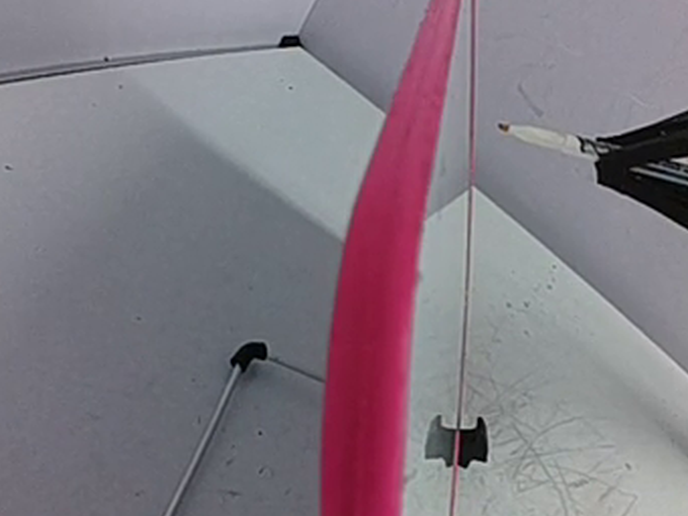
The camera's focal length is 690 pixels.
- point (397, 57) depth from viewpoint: 32 inches
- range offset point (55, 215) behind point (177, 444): 3 inches
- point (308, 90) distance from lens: 30 inches
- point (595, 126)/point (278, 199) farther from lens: point (595, 126)
